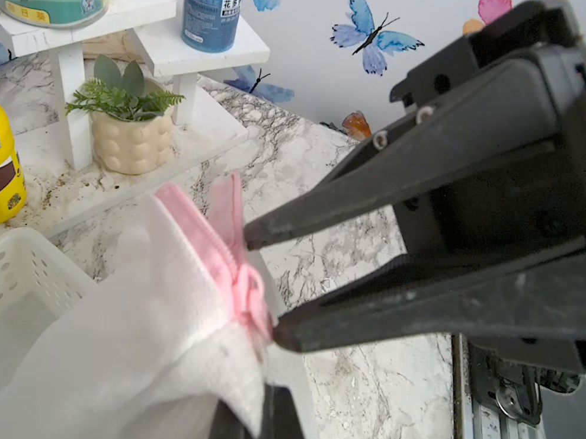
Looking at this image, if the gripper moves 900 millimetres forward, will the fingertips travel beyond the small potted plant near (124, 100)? Yep.
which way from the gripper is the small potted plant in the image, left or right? left
